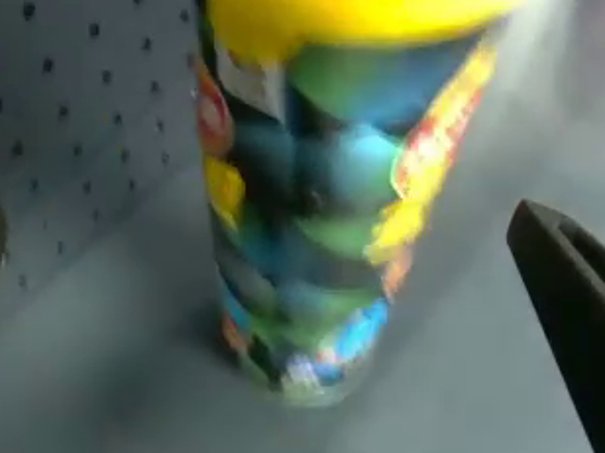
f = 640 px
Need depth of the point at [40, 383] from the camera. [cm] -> 28.4
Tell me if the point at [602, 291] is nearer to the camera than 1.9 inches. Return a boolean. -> False
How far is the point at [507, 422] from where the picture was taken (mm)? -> 285
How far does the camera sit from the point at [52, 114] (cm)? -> 26.6
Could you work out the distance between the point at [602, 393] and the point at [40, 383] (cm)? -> 24.9
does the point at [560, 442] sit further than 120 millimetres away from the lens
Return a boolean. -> True
